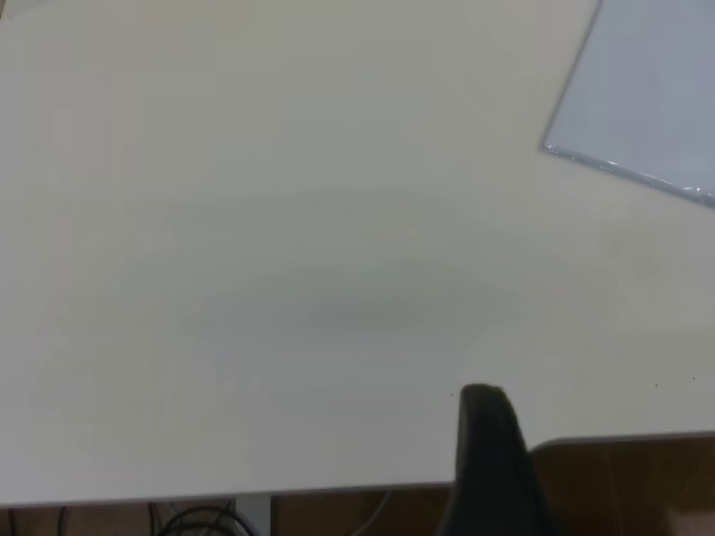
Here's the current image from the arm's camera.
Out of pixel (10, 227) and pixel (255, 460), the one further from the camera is pixel (10, 227).
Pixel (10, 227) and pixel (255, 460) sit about 275 mm from each other.
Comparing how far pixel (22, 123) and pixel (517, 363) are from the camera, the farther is pixel (22, 123).
